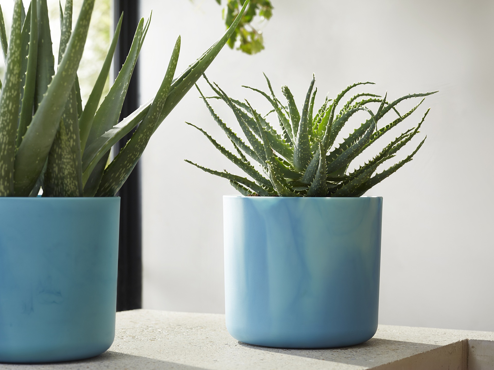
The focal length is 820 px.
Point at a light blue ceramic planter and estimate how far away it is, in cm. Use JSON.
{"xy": [302, 270], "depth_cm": 80.2}
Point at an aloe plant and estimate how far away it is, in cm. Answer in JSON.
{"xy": [310, 144], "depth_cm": 83.0}
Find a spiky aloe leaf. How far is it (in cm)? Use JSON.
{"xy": [139, 136], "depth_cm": 78.9}
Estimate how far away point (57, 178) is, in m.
0.743
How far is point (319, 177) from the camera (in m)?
0.809
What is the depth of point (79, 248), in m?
0.741
